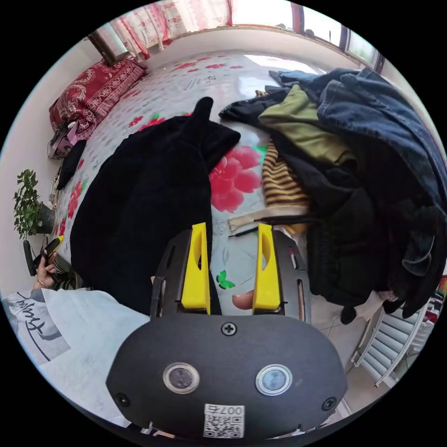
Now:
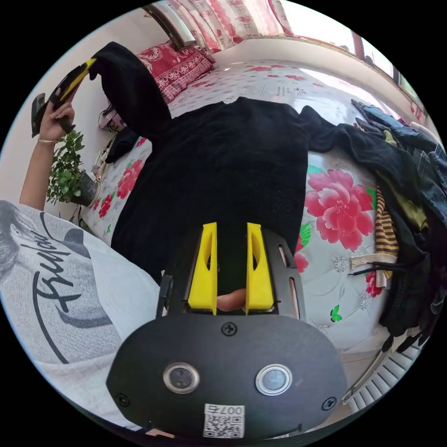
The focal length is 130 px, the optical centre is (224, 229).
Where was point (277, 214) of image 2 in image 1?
[152, 198]
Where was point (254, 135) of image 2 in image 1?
[147, 136]
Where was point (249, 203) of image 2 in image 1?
[135, 196]
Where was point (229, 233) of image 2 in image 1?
[125, 224]
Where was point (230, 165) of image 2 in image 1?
[127, 169]
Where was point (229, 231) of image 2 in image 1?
[124, 222]
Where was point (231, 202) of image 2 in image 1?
[125, 199]
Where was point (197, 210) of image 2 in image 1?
[108, 212]
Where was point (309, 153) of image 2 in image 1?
hidden
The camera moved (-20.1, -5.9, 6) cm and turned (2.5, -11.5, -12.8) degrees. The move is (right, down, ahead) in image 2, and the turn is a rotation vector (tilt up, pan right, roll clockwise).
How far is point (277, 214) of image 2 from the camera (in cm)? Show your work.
Match in image 1: (152, 198)
Lens distortion: too large to triangulate
Depth by eye ≈ 25.0 cm
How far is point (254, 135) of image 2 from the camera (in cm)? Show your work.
Match in image 1: (147, 136)
Lens distortion: too large to triangulate
Depth by eye ≈ 31.8 cm
